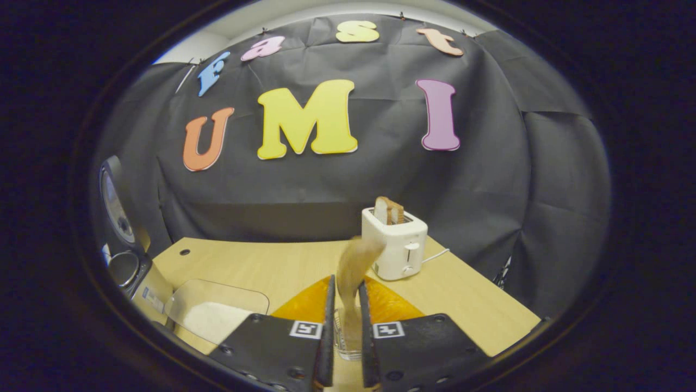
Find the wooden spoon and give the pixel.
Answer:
(353, 267)

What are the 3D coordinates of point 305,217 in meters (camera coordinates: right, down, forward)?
(-0.135, 0.018, 0.617)

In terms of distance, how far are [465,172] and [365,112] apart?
430 mm

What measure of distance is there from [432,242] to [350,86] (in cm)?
68.7

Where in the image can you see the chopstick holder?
(348,340)

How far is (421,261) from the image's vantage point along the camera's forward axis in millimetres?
407

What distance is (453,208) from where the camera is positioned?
59.5 centimetres

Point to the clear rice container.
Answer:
(215, 316)

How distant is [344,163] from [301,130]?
0.193 m

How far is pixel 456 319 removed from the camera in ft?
0.813

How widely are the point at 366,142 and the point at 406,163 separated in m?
0.147

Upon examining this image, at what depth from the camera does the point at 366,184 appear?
563mm

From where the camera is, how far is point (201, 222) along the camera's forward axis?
0.650 metres

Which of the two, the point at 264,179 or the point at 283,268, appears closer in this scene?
the point at 283,268

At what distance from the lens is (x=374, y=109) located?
0.482 metres

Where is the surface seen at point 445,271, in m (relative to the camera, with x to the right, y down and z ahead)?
(0.283, 0.188, 0.420)

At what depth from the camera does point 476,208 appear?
572mm

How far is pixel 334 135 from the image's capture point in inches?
20.40

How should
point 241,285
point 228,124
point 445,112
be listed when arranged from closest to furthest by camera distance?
point 241,285
point 445,112
point 228,124

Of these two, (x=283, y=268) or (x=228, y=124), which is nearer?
(x=283, y=268)
